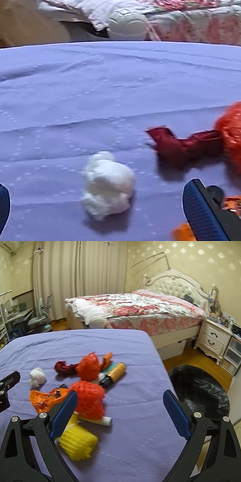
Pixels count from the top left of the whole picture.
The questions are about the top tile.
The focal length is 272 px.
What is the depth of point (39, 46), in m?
0.449
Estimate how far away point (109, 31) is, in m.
0.605
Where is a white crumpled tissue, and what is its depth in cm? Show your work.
Position in the image: (108, 193)
Edge pixels: (85, 185), (134, 188)
Size in pixels = √((134 - 85)² + (188 - 185)²) = 49 px
Real size ≈ 3.6 cm
Distance from the camera = focal length × real size / size in pixels = 272 × 3.6 / 49 = 20.0 cm
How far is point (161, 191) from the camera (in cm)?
21.3
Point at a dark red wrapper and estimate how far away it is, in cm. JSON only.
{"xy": [185, 144], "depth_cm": 23.1}
